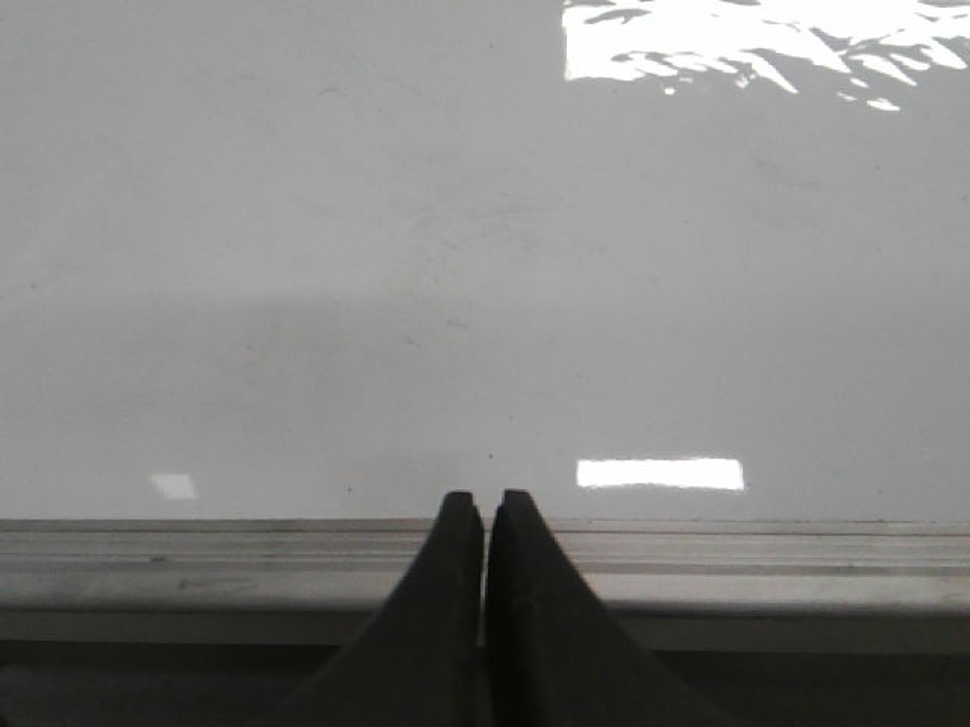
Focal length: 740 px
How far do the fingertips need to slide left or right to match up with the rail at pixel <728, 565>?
Compared with the fingertips, the rail at pixel <728, 565> sits off to the side by 56 mm right.
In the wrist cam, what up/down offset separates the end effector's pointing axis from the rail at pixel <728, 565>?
In gripper coordinates, the vertical delta from the gripper's pointing axis to the rail at pixel <728, 565> is 38 mm down.
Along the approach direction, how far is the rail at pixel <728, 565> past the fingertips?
Only counting the approach direction, the rail at pixel <728, 565> is forward of the fingertip plane by 43 mm.
